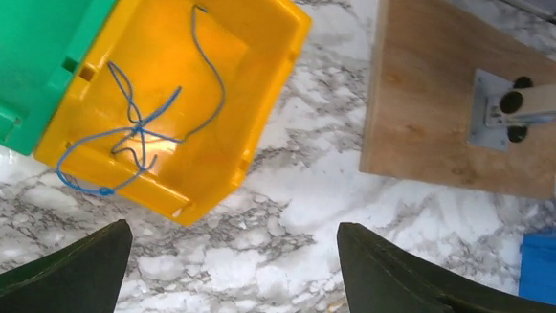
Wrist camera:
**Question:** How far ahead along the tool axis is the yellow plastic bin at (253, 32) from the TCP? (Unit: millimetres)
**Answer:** approx. 215 mm

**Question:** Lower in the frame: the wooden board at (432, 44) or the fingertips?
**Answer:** the fingertips

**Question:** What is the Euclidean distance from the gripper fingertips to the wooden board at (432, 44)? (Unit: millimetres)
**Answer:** approx. 413 mm

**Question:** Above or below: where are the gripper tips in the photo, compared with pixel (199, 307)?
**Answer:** above

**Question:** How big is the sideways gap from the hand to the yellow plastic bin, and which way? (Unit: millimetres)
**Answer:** right 7 mm

